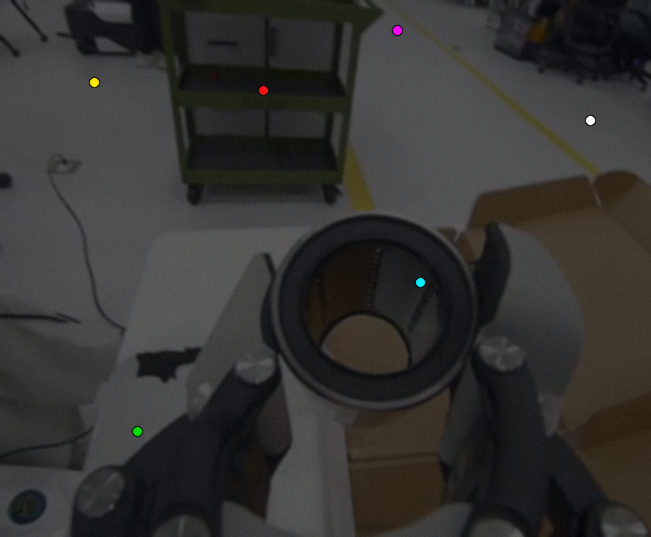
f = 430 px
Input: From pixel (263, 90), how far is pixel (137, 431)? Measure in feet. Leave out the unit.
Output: 4.6
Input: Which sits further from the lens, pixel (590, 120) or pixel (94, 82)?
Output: pixel (590, 120)
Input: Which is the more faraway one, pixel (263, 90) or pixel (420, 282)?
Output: pixel (263, 90)
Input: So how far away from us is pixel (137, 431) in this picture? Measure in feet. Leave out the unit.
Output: 1.5
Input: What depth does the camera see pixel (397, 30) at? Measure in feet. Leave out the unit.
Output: 14.3
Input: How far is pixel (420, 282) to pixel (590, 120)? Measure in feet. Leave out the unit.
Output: 12.6
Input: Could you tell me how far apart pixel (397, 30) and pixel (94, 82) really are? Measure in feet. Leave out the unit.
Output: 10.1
